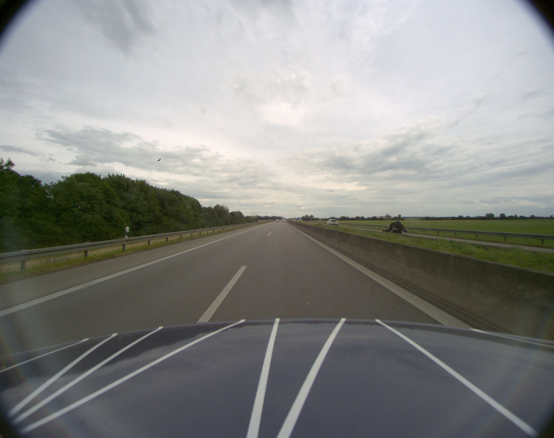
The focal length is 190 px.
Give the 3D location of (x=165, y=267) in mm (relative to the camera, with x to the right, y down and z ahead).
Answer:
(-4217, 1713, 7303)

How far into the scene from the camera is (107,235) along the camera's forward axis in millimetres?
32448

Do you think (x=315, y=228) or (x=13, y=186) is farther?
(x=13, y=186)

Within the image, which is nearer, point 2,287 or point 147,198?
point 2,287

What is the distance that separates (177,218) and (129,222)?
18.0m

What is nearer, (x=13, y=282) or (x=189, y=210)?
(x=13, y=282)

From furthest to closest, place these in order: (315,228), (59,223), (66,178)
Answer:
(66,178), (59,223), (315,228)

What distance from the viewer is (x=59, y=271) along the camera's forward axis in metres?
6.75

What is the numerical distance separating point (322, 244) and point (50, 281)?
37.6 ft

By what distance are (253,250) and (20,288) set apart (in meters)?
7.70

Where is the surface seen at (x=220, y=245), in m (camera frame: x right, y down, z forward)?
(-3.80, 1.62, 12.79)

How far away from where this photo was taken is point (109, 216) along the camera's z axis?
34672 mm

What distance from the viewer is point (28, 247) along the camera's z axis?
2364 cm

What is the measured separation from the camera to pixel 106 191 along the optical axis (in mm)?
37575

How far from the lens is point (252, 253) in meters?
9.59

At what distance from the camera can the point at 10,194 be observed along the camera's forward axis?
76.9 feet

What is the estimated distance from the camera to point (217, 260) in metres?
8.14

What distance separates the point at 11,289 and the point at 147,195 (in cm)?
5062

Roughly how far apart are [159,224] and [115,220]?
47.0 feet

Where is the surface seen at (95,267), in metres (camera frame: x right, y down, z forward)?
(-7.10, 1.79, 7.57)

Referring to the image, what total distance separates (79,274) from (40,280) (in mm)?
833

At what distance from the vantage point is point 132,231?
144 ft

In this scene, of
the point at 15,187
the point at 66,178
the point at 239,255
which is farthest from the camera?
the point at 66,178
